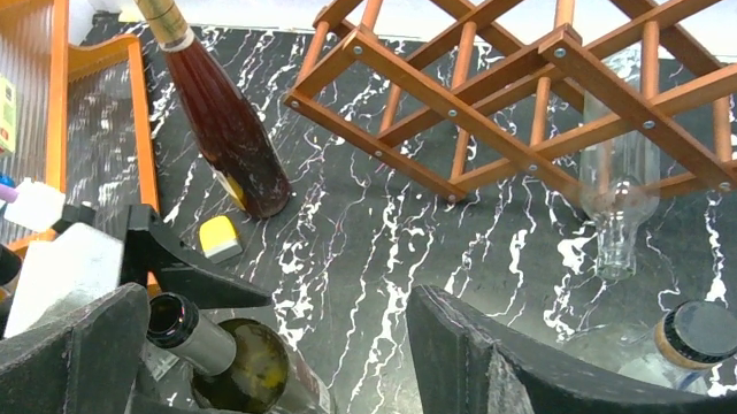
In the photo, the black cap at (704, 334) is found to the right of the gripper.
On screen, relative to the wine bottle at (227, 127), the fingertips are lower.
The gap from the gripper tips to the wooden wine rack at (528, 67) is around 338 millimetres.
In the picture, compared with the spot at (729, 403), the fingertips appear higher.
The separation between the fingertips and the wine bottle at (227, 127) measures 378 millimetres.
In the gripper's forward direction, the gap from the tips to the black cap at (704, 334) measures 26 millimetres.
